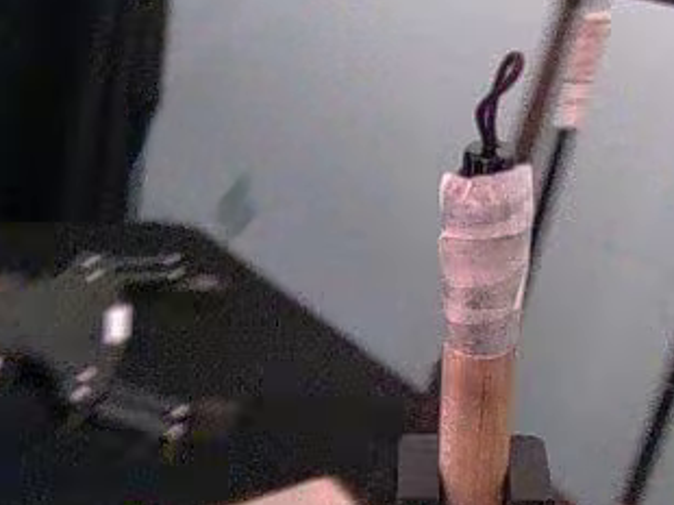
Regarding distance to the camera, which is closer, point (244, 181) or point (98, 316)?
point (98, 316)

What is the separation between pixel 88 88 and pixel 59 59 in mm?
46

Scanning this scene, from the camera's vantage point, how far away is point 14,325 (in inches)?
15.43

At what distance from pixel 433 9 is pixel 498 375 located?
0.566 meters

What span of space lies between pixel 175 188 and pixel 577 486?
0.588 meters

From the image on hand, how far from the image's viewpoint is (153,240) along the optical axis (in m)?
0.904

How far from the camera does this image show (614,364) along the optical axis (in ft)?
1.828

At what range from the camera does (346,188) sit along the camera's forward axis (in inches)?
29.98

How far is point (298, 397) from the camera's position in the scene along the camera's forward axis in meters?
0.649

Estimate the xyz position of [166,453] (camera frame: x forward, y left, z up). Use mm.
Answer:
(396, 74, -88)

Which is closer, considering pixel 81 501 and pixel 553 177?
pixel 553 177

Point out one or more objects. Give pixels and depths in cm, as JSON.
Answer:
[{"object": "handle", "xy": [481, 318], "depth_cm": 13.5}]

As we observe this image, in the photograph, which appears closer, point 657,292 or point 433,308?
point 657,292

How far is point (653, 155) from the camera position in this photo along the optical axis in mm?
524

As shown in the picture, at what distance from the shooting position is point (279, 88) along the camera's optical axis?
0.831 metres

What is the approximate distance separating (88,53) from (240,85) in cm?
20.5

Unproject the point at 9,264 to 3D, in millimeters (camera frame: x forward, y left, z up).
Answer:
(798, 288, -9)

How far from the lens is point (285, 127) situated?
82.6 cm
